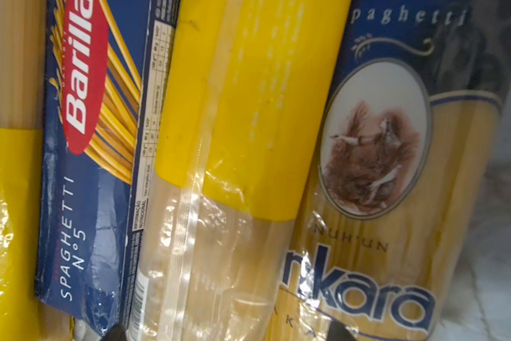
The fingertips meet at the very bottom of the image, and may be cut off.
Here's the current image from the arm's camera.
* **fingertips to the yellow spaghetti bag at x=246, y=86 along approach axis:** 0.05 metres.
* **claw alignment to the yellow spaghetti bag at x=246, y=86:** Right: 0.01 metres, up: 0.06 metres.
